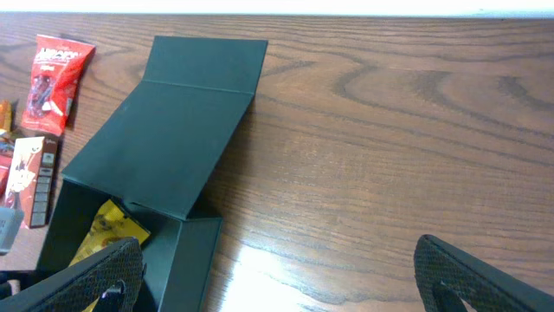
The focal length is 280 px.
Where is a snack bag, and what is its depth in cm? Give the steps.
Location: (62, 55)
Endpoints: (45, 131), (66, 39)
Size in the image = sqrt((66 - 45)^2 + (131 - 39)^2) = 94 px
Physical size: about 17.3 cm
Distance from the camera = focal length * physical size / size in the image = 280 * 17.3 / 94 = 51.5 cm
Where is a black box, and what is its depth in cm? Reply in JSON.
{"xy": [144, 161], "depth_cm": 34.5}
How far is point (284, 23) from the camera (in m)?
0.381
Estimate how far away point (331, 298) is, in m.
0.302
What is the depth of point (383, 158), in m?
0.310
